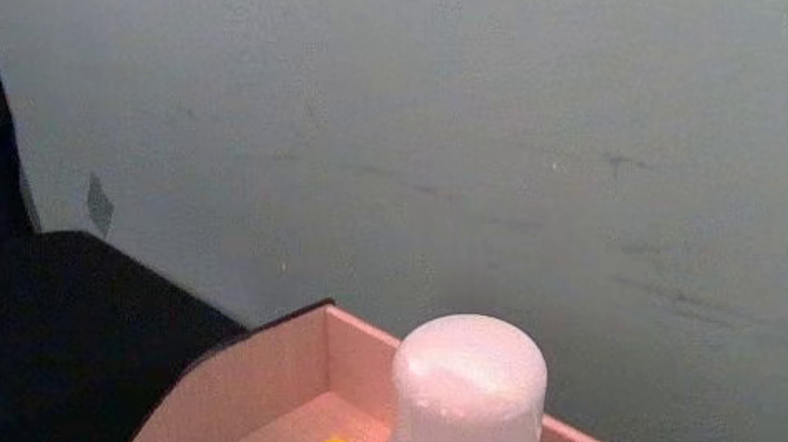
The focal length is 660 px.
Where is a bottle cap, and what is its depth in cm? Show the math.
Pixel: (466, 371)
Edge pixels: (399, 402), (542, 402)
Apparent span = 542 − 399 = 143 px
Real span ≈ 3.0 cm
Distance from the camera = focal length × real span / apparent span = 660 × 3.0 / 143 = 13.8 cm
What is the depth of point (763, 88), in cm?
25.9
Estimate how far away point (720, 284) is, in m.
0.30
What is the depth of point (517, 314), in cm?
38.5
